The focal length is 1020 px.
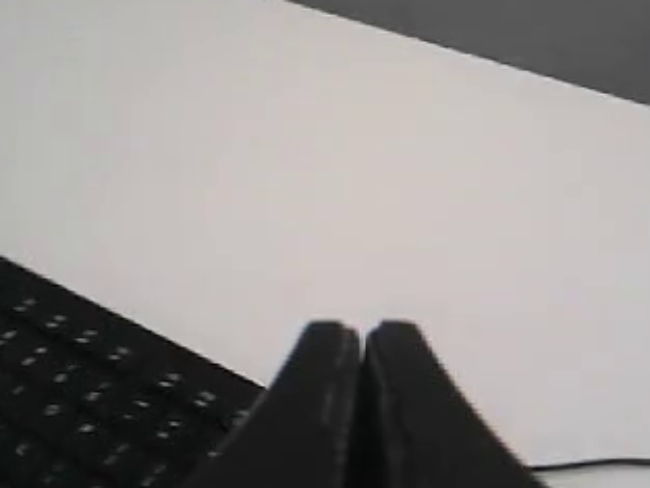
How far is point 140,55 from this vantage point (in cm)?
68.8

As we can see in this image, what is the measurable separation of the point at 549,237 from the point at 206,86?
0.248m

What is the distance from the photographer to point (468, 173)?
1.927ft

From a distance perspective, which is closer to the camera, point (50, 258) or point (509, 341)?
point (509, 341)

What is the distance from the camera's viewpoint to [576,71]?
1.080 metres

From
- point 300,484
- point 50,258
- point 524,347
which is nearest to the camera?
point 300,484

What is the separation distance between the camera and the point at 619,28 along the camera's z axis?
1024mm

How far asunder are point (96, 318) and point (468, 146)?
0.252 meters

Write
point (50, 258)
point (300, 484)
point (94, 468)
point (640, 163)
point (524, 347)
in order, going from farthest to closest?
point (640, 163), point (50, 258), point (524, 347), point (94, 468), point (300, 484)

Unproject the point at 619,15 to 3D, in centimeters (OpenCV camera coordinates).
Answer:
(29.8, -23.1, 101.5)

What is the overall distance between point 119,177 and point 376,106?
167 mm

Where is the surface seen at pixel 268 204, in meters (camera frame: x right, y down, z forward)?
(-0.031, -0.022, 0.566)

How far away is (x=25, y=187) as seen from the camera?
577 mm

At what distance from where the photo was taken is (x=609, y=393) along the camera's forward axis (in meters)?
0.463

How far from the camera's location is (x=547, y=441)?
44.4cm

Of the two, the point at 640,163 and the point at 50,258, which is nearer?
the point at 50,258

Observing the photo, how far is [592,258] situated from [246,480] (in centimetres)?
47.3

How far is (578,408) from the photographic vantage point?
1.499 ft

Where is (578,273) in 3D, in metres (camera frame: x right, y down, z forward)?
(0.129, 0.015, 0.523)

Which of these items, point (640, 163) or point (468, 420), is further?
point (640, 163)

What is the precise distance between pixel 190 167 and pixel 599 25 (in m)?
0.596

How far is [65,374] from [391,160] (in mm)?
237

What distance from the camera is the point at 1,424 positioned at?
1.392ft
